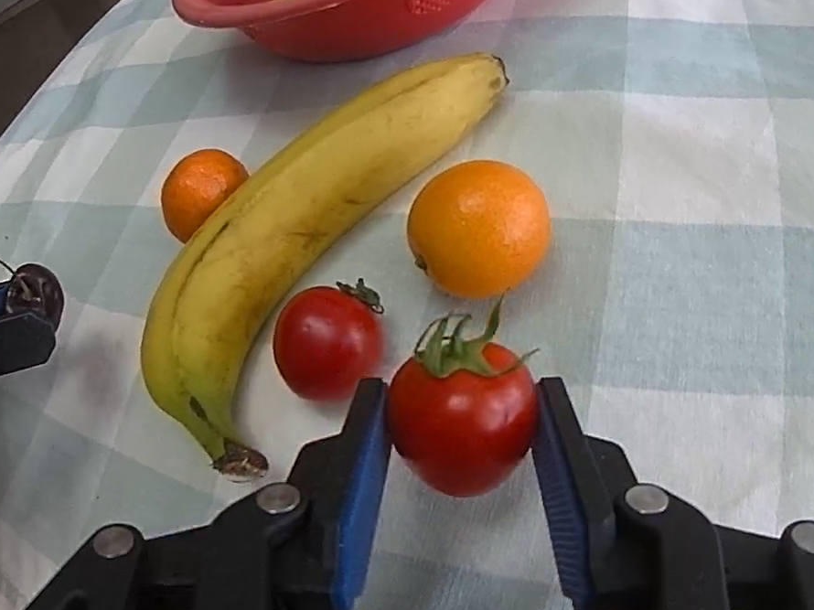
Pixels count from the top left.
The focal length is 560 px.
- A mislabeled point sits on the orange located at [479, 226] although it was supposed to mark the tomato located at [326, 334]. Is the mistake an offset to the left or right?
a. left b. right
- b.
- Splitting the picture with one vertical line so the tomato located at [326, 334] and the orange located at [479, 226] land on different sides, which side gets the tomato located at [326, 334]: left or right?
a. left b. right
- a.
